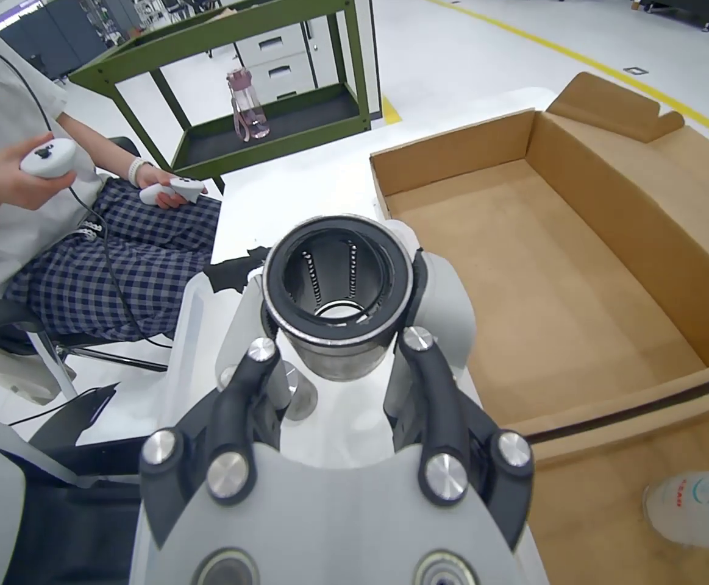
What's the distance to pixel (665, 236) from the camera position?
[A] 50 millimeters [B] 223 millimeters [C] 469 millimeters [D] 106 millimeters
[B] 223 millimeters
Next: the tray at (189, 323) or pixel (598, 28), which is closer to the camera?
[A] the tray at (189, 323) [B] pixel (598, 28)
[A] the tray at (189, 323)
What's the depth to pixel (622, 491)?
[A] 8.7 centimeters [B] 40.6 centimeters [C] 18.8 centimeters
[C] 18.8 centimeters
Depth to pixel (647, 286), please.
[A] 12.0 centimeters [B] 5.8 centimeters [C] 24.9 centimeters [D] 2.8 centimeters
[C] 24.9 centimeters
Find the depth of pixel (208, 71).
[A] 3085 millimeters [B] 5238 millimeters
[A] 3085 millimeters
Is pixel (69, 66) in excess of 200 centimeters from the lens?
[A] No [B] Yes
[B] Yes
